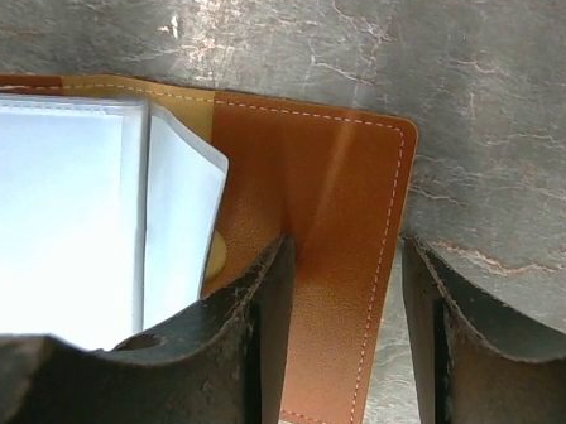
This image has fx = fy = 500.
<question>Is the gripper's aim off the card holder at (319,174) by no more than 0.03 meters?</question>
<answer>yes</answer>
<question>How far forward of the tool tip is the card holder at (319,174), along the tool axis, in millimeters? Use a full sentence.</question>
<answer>The approach-axis offset between the TCP and the card holder at (319,174) is 15 millimeters.</answer>
